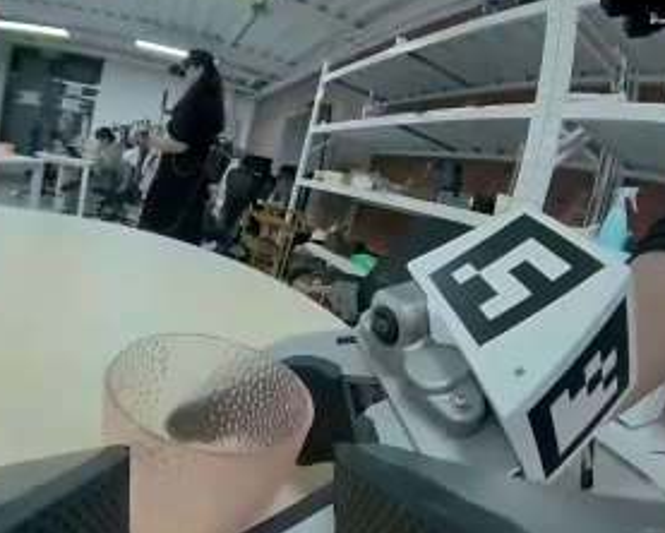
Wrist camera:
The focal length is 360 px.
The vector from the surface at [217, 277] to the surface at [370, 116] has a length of 2.08 meters.
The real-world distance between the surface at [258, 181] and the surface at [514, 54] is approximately 2.29 meters.
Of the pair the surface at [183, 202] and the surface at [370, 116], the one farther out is the surface at [370, 116].
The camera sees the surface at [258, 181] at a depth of 3.27 meters.
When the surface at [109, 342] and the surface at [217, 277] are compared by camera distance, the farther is the surface at [217, 277].
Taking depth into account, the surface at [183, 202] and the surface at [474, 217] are 1.42 meters apart.
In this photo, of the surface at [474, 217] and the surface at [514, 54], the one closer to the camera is the surface at [474, 217].
